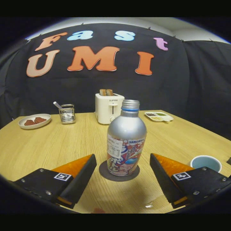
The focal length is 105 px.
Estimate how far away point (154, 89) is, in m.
0.763
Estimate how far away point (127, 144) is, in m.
0.151
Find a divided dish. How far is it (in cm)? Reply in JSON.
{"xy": [159, 116], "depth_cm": 59.9}
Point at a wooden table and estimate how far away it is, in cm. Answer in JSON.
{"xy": [40, 144], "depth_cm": 27.6}
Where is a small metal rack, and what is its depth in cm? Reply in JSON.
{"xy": [67, 113], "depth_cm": 45.3}
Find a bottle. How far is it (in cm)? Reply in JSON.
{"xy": [126, 141], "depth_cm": 15.0}
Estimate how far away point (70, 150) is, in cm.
27.9
